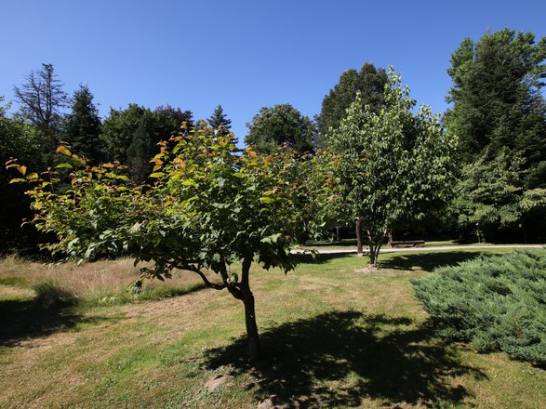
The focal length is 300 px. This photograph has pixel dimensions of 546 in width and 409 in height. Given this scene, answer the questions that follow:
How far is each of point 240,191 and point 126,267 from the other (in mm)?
10437

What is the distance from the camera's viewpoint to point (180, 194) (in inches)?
130

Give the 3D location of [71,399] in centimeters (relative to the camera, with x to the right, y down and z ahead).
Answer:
(-255, 247, 392)

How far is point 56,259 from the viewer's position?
16.7 metres

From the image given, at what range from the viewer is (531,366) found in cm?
384

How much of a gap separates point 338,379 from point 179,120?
42555 mm

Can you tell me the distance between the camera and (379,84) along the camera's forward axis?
35.1m

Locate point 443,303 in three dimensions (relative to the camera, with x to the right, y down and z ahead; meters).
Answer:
(2.81, 1.63, 4.94)

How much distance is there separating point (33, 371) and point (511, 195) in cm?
2556

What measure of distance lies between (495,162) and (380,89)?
17710 mm

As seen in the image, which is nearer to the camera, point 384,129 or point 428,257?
point 384,129

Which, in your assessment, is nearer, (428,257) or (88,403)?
(88,403)

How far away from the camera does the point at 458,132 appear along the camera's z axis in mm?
25681

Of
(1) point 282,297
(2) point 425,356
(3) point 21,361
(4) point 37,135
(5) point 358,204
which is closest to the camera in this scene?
(2) point 425,356

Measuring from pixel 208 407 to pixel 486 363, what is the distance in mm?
3634

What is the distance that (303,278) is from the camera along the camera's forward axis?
10.4m

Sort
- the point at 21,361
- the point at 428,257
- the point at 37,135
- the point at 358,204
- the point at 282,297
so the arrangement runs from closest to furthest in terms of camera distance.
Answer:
the point at 21,361 < the point at 282,297 < the point at 358,204 < the point at 428,257 < the point at 37,135

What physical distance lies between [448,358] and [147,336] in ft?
17.0

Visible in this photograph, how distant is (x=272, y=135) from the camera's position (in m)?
44.1

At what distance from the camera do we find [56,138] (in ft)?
90.3

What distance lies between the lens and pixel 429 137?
1019cm

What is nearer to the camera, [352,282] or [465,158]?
[352,282]

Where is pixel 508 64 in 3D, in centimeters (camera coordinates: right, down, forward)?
(1960, -1166, 2483)
